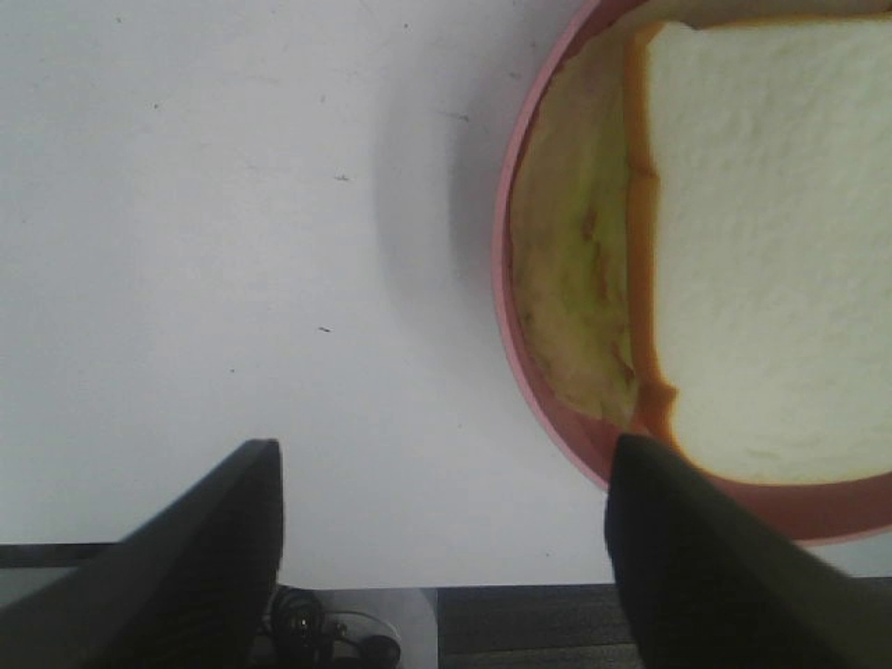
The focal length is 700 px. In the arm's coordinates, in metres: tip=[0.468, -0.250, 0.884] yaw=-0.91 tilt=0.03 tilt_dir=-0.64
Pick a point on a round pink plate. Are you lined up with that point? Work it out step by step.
Round pink plate: pixel (505, 294)
Where the gripper would land: (427, 268)
Error right in the image ≈ 0.023 m
Error up in the image ≈ 0.000 m
Image right, in the arm's axes = (cos(yaw), sin(yaw)) = (cos(-0.91), sin(-0.91)) = (0.614, -0.790)
Image up, in the arm's axes = (-sin(yaw), cos(yaw)) = (0.790, 0.614)
Move = error right * image right + error up * image up = 0.023 * (0.614, -0.790) + 0.000 * (0.790, 0.614) = (0.014, -0.018) m
Target = tip + move = (0.468, -0.250) + (0.014, -0.018) = (0.482, -0.268) m
Length of the move = sqrt(0.014^2 + (-0.018)^2) = 0.023 m
Lined up (within 0.02 m)? 0.023 >= 0.02, so no
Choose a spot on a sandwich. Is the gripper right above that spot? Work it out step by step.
Sandwich: pixel (767, 237)
Where the gripper would land: (427, 268)
Error right in the image ≈ 0.089 m
Error up in the image ≈ 0.025 m
Image right, in the arm's axes = (cos(yaw), sin(yaw)) = (cos(-0.91), sin(-0.91)) = (0.614, -0.790)
Image up, in the arm's axes = (-sin(yaw), cos(yaw)) = (0.790, 0.614)
Move = error right * image right + error up * image up = 0.089 * (0.614, -0.790) + 0.025 * (0.790, 0.614) = (0.074, -0.055) m
Target = tip + move = (0.468, -0.250) + (0.074, -0.055) = (0.542, -0.305) m
Length of the move = sqrt(0.074^2 + (-0.055)^2) = 0.092 m
Lined up (within 0.02 m)? 0.092 >= 0.02, so no
